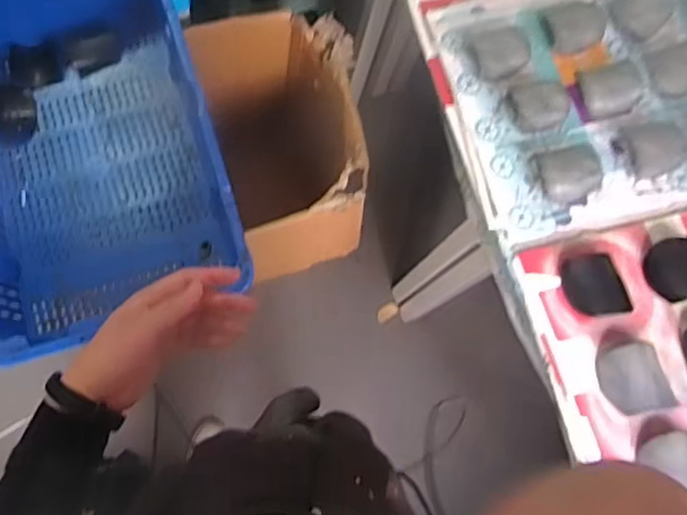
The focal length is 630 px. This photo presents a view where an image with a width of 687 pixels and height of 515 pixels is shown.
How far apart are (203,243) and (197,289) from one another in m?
0.626

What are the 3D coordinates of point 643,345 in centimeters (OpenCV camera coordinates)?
(41.7, 12.6, 100.8)

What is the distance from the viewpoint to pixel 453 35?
110.5cm

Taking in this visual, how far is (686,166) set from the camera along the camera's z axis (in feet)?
3.639

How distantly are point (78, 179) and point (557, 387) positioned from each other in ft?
2.858

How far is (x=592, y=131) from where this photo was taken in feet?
3.648

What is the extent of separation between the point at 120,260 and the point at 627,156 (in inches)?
33.97

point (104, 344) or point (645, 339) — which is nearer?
point (104, 344)

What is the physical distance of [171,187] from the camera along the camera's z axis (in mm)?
1137

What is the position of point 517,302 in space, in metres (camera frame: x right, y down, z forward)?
(0.258, 0.068, 1.049)

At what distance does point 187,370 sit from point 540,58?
1.163 metres

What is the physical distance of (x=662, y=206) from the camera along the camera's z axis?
109.1 cm

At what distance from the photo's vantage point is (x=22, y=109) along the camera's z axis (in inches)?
43.91

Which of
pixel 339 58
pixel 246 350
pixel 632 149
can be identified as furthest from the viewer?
pixel 246 350

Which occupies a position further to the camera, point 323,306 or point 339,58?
point 323,306

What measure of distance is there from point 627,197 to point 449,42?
37.9 cm

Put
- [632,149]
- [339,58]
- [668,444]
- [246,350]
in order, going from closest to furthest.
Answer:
[668,444]
[632,149]
[339,58]
[246,350]

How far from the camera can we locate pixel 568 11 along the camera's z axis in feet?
3.691

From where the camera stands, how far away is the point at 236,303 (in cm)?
56.0

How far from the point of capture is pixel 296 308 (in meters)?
1.766

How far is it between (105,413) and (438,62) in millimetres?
826

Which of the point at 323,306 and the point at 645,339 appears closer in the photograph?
the point at 645,339

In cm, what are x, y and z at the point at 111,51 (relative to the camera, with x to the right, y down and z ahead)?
(-46.2, -40.8, 117.5)
